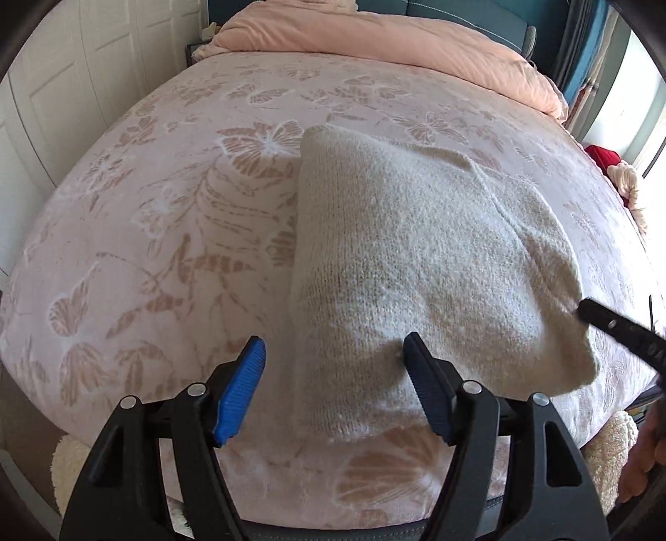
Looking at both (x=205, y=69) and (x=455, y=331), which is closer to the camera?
(x=455, y=331)

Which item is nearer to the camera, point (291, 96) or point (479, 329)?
point (479, 329)

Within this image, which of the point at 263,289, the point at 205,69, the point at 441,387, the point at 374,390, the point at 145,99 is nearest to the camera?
the point at 441,387

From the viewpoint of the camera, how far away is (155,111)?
0.335 m

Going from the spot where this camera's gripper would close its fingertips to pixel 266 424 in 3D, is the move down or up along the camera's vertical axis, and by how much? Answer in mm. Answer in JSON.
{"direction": "down", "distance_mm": 62}

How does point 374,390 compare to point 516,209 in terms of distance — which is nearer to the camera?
point 374,390

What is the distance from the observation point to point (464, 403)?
0.212ft

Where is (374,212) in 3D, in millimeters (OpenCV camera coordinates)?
(24, -33, 142)

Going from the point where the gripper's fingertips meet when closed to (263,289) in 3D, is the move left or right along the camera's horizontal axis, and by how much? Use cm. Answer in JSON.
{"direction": "left", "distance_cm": 5.1}

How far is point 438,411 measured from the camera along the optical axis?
70mm

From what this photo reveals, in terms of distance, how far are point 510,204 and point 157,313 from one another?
315 mm

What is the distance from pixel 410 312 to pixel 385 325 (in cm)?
1.6

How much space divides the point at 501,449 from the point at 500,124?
69.5cm

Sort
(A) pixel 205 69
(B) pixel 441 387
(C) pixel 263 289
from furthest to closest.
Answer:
1. (A) pixel 205 69
2. (C) pixel 263 289
3. (B) pixel 441 387

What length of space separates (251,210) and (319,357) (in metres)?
0.160

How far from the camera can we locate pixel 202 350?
0.154 meters

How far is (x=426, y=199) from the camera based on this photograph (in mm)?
154

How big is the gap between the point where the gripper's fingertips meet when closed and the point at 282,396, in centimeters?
5.8

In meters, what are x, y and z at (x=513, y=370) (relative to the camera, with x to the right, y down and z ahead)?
(0.111, 0.061, 0.120)

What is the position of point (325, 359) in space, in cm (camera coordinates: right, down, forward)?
(-0.3, 4.1, 11.4)

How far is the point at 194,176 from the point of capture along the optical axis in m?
0.242

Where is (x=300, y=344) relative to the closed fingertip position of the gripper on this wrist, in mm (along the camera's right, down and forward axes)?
(-16, 3, -4)

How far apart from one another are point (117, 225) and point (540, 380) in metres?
0.392

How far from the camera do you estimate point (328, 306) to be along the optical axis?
12.1 centimetres

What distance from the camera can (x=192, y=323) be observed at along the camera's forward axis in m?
0.162

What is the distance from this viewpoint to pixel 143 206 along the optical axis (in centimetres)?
21.3

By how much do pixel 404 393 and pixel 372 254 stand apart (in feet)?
0.227
